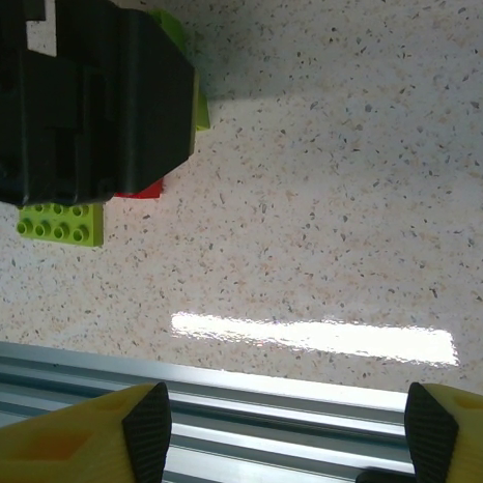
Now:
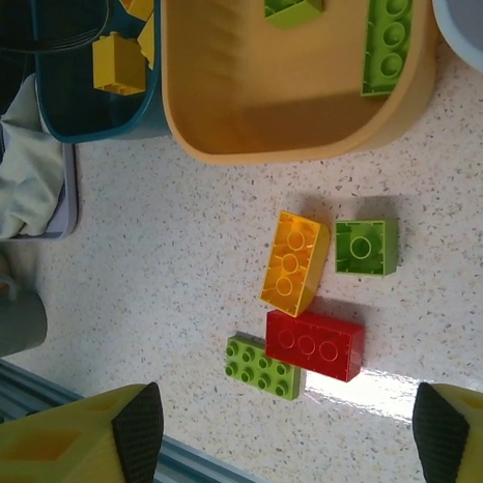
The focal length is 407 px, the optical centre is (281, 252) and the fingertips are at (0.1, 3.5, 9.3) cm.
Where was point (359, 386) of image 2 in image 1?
[161, 211]
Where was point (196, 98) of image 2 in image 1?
out of view
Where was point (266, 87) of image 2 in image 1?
out of view
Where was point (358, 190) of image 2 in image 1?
out of view
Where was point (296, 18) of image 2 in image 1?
out of view
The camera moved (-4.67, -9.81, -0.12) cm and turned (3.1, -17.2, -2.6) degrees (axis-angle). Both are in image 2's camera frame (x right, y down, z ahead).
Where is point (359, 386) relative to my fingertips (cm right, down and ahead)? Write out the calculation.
Match in image 1: (161, 211)
Lens distortion: small
Corrected for the turn = (161, 211) rotated by (-3.1, 17.2, 2.6) degrees = (288, 232)
Shift in y = 232 - 386 = -154 px
Pixels from centre = 232 - 252 = -20 px
Depth = (focal length · move down - pixels from centre · move ahead) / shift = (407 · (-9.81) - (-20) · (-0.12)) / (-154) = (-3992.67 - 2.4) / (-154) = -3995.07 / (-154) = 25.9 cm
Right of the camera = (x - centre x) · depth / focal length = (359 - 281) · 25.9 / 407 = 5.0 cm
Down from the camera = (y - centre y) · depth / focal length = (386 - 252) · 25.9 / 407 = 8.5 cm
From the fingertips = (right, down, depth) - fingertips = (5.0, 8.5, 25.9) - (0.1, 3.5, 9.3) = (4.9, 5.0, 16.6) cm
Between the fingers? no
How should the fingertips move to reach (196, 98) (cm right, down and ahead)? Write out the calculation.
Match in image 1: out of view, so can't triangulate
Depth by eye ≈ 26.3 cm
Right of the camera = (x - centre x) · depth / focal length = (196 - 281) · 26.3 / 407 = -5.5 cm
Down from the camera = (y - centre y) · depth / focal length = (98 - 252) · 26.3 / 407 = -10.0 cm
From the fingertips = (right, down, depth) - fingertips = (-5.5, -10.0, 26.3) - (0.1, 3.5, 9.3) = (-5.6, -13.5, 17.0) cm
Between the fingers? no
